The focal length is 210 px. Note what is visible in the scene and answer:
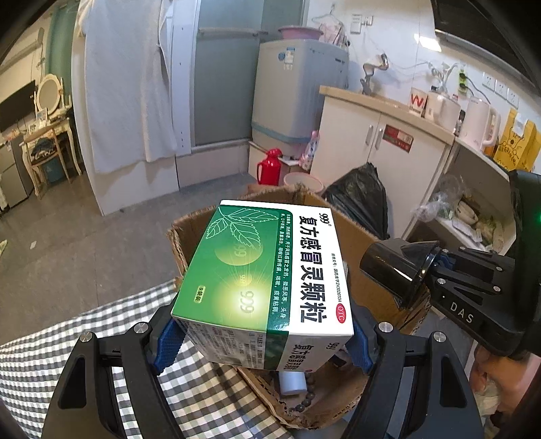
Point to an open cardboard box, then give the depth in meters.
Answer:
(358,236), 0.271 meters

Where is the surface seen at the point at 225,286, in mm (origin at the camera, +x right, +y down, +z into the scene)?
(-15, 22, 83)

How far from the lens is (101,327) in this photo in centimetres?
20.4

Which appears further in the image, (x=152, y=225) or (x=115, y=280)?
(x=152, y=225)

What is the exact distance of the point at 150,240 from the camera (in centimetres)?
101.8

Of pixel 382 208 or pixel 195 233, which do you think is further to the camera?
pixel 382 208

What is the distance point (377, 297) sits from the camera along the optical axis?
27.0cm

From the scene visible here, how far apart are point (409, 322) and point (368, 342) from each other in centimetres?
20.8

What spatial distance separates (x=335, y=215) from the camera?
0.968 ft

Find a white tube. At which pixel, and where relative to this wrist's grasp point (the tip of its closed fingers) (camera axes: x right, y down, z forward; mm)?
(292, 383), offset (36, 143, 64)

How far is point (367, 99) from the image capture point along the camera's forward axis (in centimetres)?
71.7

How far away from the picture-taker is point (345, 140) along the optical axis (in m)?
0.933

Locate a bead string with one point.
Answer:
(309, 395)

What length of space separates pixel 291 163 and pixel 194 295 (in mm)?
1260

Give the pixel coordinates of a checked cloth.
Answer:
[45, 371]

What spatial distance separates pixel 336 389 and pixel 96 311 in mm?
363

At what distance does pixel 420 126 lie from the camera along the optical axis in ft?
1.864

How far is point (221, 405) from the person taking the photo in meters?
0.166

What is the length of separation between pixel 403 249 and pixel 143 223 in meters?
1.282

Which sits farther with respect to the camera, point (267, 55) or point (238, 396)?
point (267, 55)

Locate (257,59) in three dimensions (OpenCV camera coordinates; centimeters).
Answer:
(-3.2, -119.4, 108.1)
